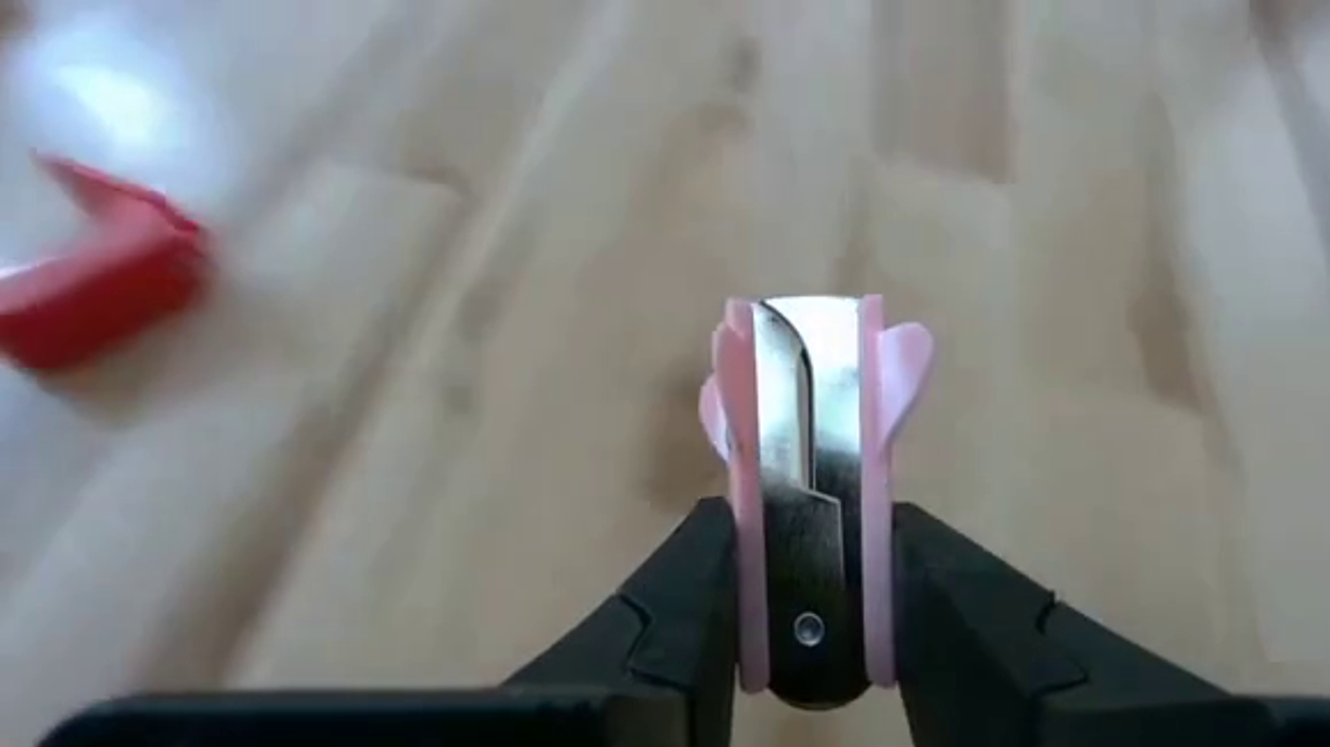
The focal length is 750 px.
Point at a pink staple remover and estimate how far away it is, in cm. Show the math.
Location: (809, 394)
Endpoints: (779, 694), (825, 297)
Span in pixels = √((825 - 779)² + (694 - 297)²) = 400 px
Physical span ≈ 5.2 cm
Depth = focal length × physical span / span in pixels = 750 × 5.2 / 400 = 9.8 cm
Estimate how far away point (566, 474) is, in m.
0.15
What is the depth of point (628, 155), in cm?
19.7
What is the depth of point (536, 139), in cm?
19.6
